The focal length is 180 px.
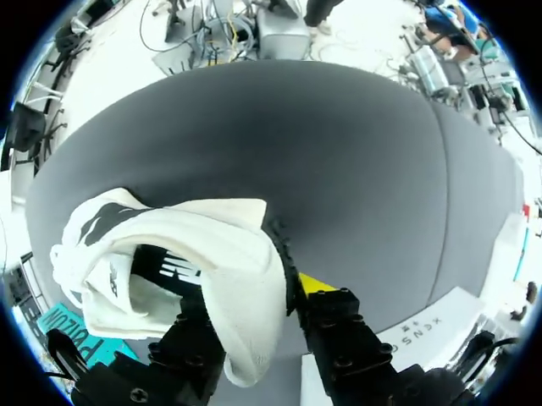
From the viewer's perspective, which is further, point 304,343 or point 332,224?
point 304,343

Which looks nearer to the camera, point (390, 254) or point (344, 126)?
point (344, 126)

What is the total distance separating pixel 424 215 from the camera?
171mm

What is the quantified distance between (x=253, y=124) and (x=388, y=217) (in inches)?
6.64

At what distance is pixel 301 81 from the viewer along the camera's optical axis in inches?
5.64

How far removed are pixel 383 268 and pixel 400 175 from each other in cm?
11.1

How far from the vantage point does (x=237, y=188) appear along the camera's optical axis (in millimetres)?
155

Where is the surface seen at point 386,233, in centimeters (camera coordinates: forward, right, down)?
(17.0, 12.7, 2.9)

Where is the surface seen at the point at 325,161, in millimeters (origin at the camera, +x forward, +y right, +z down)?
(155, 49, -42)

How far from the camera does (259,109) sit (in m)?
0.14

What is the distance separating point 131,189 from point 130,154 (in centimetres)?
3.8

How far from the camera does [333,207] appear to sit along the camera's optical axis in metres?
0.16

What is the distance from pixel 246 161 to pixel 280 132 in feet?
0.13

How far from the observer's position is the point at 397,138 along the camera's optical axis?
0.16 m

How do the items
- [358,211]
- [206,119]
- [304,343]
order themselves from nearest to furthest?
[206,119], [358,211], [304,343]

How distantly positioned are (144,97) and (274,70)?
5.83 inches

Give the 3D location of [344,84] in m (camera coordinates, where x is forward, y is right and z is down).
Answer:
(0.145, 0.076, -0.132)

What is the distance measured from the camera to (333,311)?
0.238 ft

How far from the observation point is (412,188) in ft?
0.54

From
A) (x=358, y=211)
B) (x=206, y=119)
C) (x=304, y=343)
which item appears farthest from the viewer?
(x=304, y=343)

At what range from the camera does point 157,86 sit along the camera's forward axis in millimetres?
134

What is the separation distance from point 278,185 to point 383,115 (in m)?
0.14
